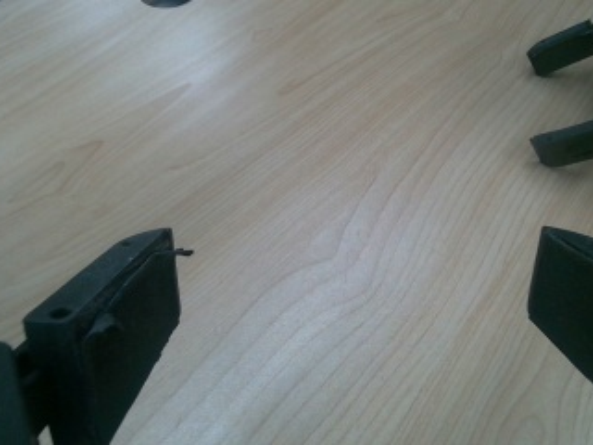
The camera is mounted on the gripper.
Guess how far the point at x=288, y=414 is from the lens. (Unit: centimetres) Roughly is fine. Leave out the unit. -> 18
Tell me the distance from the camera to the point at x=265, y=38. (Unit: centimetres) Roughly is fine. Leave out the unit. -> 31
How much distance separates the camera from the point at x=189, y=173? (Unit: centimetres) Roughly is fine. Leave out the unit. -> 24
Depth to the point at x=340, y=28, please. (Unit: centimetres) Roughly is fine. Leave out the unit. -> 32
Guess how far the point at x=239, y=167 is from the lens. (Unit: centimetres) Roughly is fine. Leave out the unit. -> 25
